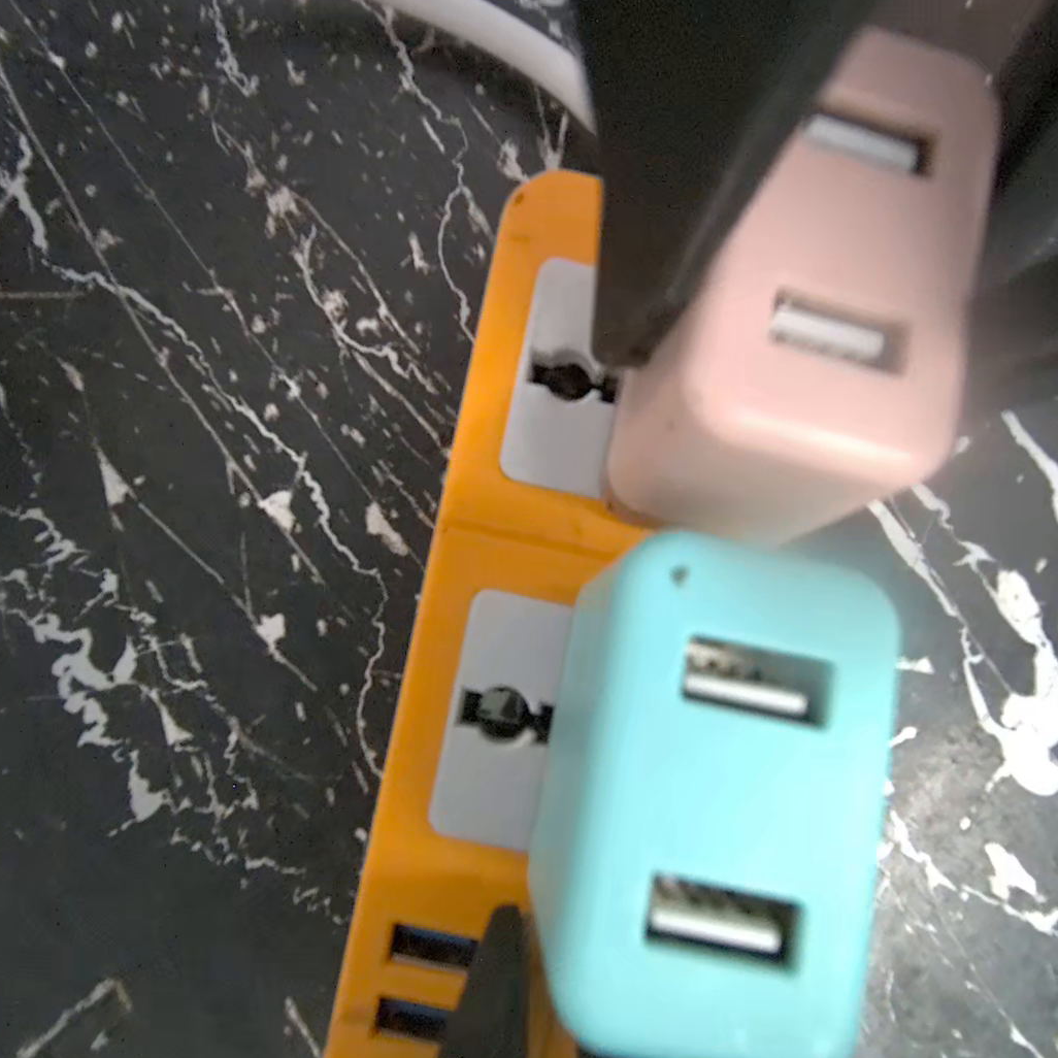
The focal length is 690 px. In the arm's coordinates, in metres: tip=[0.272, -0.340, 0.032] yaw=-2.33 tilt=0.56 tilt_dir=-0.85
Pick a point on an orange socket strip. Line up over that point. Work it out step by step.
Orange socket strip: pixel (521, 538)
Where the gripper would land: (553, 899)
Offset right in the image ≈ -0.005 m
Offset up in the image ≈ 0.053 m
Image right, in the arm's axes = (cos(yaw), sin(yaw)) = (cos(-2.33), sin(-2.33)) = (-0.688, -0.725)
Image up, in the arm's axes = (-sin(yaw), cos(yaw)) = (0.725, -0.688)
Move = offset right · image right + offset up · image up = -0.005 · (-0.688, -0.725) + 0.053 · (0.725, -0.688) = (0.042, -0.033) m
Target = tip + move = (0.272, -0.340) + (0.042, -0.033) = (0.314, -0.373) m
Length of the move = √(0.042² + (-0.033)²) = 0.053 m
Lined up already (within 0.02 m)? 0.053 ≥ 0.02, so no
